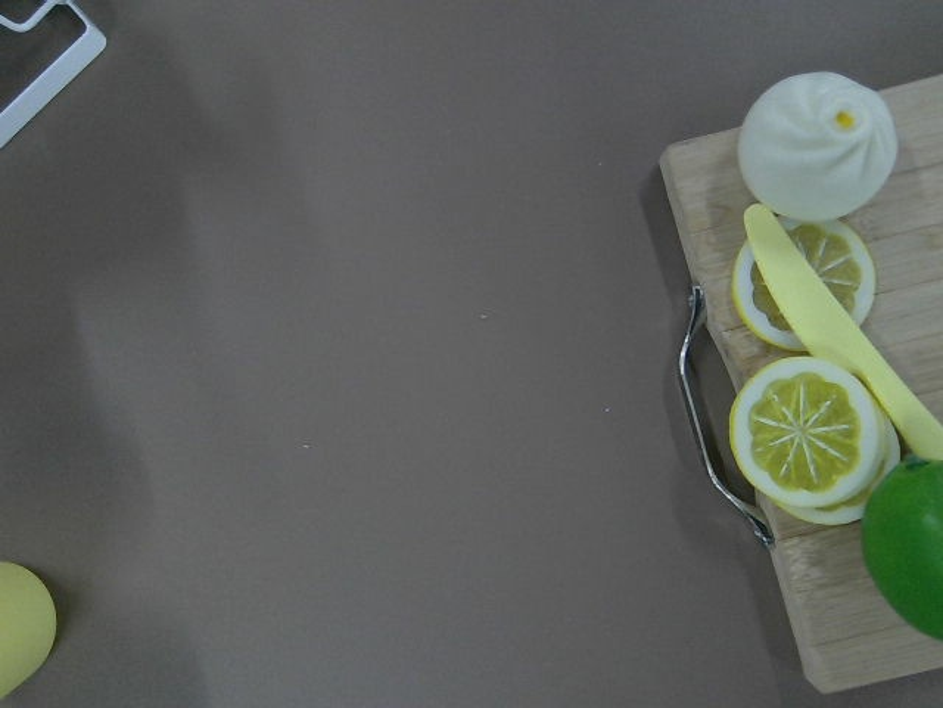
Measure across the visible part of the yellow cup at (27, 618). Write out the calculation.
Physical size ≈ 4.6 cm
Opposite edges: (27, 571), (27, 677)
Size in pixels = 677 - 571 = 106 px
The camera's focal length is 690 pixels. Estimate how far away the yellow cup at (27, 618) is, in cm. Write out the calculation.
Distance = focal length * physical size / size in pixels = 690 * 4.6 / 106 = 29.9 cm
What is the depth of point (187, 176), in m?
0.333
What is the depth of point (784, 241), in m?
0.288
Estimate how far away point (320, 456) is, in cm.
31.8
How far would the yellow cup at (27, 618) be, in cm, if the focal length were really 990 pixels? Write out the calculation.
Distance = focal length * physical size / size in pixels = 990 * 4.6 / 106 = 43.0 cm
